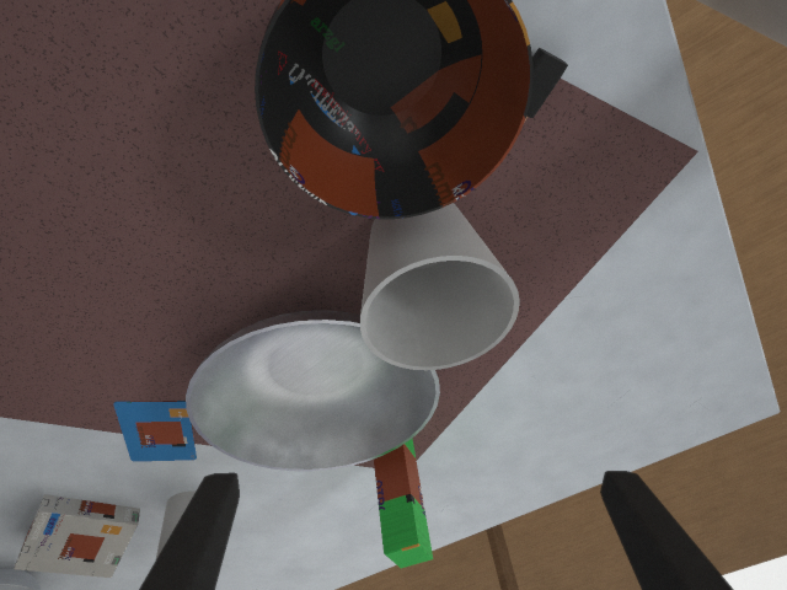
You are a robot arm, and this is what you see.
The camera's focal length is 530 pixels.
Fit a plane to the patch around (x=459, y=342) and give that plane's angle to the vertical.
10°

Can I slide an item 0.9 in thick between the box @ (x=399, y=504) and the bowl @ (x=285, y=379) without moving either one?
no

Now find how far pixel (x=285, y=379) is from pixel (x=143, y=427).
5.1 in

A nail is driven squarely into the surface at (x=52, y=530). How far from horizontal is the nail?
71°

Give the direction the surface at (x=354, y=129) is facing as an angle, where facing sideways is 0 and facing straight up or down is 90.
48°

